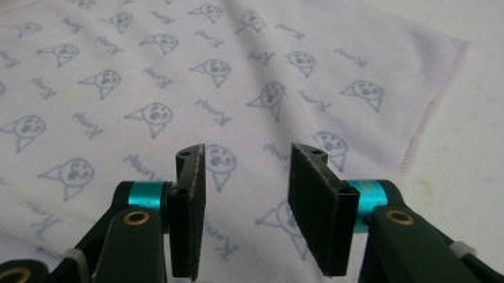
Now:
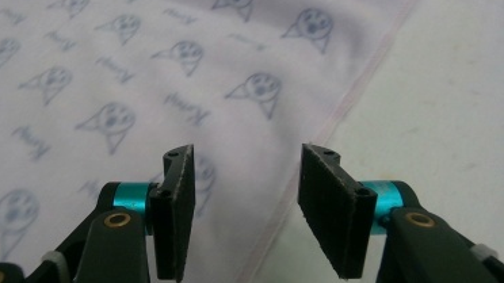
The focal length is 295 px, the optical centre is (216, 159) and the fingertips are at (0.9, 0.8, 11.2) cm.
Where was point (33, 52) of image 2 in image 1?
[89, 57]
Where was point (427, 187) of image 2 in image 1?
[456, 192]
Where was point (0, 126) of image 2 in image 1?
[62, 110]
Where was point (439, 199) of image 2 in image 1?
[465, 202]
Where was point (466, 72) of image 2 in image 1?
[487, 108]
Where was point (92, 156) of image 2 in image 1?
[137, 139]
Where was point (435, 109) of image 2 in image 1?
[461, 134]
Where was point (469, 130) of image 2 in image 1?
[489, 153]
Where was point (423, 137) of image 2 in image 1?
[452, 154]
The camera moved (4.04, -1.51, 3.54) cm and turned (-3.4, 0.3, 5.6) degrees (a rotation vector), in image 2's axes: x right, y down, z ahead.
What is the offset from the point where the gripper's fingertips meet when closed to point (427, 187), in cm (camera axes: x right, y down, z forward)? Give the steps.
Same point in image 1: (456, 192)
Lens distortion: small
Corrected for the turn = (456, 192) rotated by (3.4, -0.3, -5.6) degrees = (454, 151)
Disparity in y = 151 - 187 = -36 px
Pixels from centre = 151 - 159 = -8 px
Depth = (focal length * move down - pixels from centre * move ahead) / disparity = (295 * (-1.51) - (-8) * 3.54) / (-36) = (-445.45 - (-28.32)) / (-36) = -417.13 / (-36) = 11.6 cm
Right of the camera = (x - centre x) * depth / focal length = (427 - 216) * 11.6 / 295 = 8.3 cm
Down from the camera = (y - centre y) * depth / focal length = (187 - 159) * 11.6 / 295 = 1.1 cm
Offset = (right, down, depth) - fingertips = (8.3, 1.1, 11.6) - (0.9, 0.8, 11.2) = (7.4, 0.3, 0.4) cm
Would closing now pinch that exact spot? no
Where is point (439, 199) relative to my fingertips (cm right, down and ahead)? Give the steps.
Same point in image 1: (465, 202)
Lens distortion: small
Corrected for the turn = (465, 202) rotated by (3.4, -0.3, -5.6) degrees = (463, 160)
Disparity in y = 160 - 199 = -39 px
Pixels from centre = 160 - 159 = 1 px
Depth = (focal length * move down - pixels from centre * move ahead) / disparity = (295 * (-1.51) - 1 * 3.54) / (-39) = (-445.45 - 3.54) / (-39) = -448.99 / (-39) = 11.5 cm
Right of the camera = (x - centre x) * depth / focal length = (439 - 216) * 11.5 / 295 = 8.7 cm
Down from the camera = (y - centre y) * depth / focal length = (199 - 159) * 11.5 / 295 = 1.6 cm
Offset = (right, down, depth) - fingertips = (8.7, 1.6, 11.5) - (0.9, 0.8, 11.2) = (7.8, 0.8, 0.3) cm
Would closing now pinch that exact spot? no
